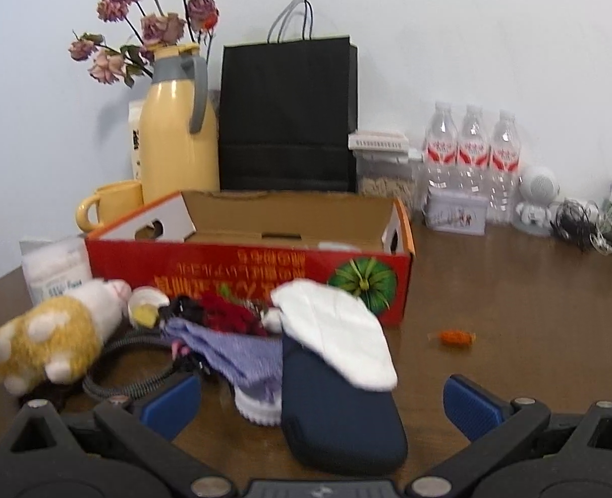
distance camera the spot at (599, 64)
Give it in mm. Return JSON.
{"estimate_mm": 528}

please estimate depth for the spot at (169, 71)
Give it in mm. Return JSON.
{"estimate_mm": 543}

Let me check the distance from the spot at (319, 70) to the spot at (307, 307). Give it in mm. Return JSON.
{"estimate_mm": 510}

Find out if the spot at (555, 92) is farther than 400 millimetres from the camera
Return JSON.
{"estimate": true}

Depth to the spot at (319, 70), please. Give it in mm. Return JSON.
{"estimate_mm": 602}

